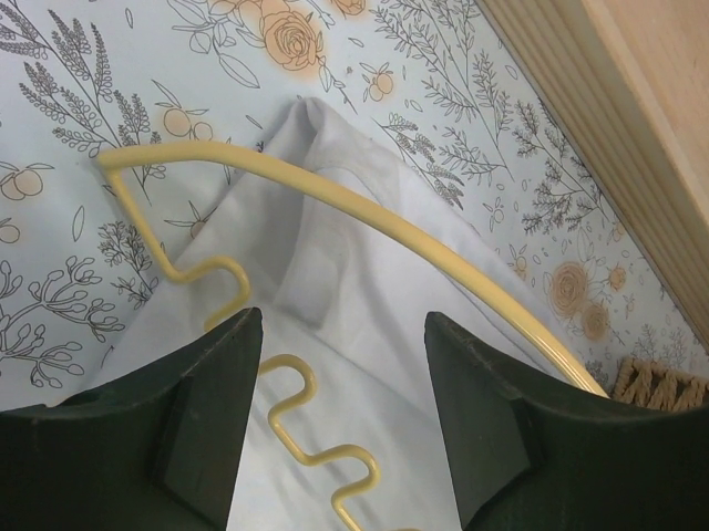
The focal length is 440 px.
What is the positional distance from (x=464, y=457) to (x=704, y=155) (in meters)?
0.396

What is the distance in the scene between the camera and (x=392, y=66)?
0.227 metres

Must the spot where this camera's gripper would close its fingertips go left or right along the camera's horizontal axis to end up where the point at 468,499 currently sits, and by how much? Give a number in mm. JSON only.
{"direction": "right", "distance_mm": 29}

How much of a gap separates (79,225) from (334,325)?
119 millimetres

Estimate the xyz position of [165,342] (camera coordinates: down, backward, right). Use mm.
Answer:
(31, -185, -77)

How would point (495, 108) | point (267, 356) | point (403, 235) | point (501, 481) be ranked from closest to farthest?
1. point (501, 481)
2. point (403, 235)
3. point (267, 356)
4. point (495, 108)

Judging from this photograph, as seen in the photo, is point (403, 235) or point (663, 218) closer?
point (403, 235)

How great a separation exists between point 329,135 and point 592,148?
0.198 meters

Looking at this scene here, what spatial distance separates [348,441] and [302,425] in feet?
0.095

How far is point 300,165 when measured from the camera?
0.207 meters

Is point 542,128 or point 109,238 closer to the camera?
point 109,238

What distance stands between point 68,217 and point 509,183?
235mm

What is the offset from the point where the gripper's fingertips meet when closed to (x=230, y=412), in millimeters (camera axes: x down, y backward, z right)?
(19, 36, -29)

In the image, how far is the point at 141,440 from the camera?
64 millimetres

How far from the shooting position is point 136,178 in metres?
0.178

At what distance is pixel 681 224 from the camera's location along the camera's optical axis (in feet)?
0.946

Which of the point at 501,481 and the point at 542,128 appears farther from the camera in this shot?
the point at 542,128

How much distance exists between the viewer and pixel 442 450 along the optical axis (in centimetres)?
25.9

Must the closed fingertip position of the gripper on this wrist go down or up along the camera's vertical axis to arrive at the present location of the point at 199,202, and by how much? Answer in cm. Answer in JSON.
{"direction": "up", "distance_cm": 4.7}

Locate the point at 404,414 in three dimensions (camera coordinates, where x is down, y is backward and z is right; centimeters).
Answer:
(8.2, -24.7, 3.4)

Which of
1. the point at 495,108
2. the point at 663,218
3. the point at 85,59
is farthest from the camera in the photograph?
the point at 663,218

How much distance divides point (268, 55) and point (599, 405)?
7.53 inches

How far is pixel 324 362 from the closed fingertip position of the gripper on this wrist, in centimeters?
7.9

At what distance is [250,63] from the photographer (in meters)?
0.195

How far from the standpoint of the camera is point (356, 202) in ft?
0.458

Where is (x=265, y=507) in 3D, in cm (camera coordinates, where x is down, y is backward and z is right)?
(11.7, -21.3, -4.0)

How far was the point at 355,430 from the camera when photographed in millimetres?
233
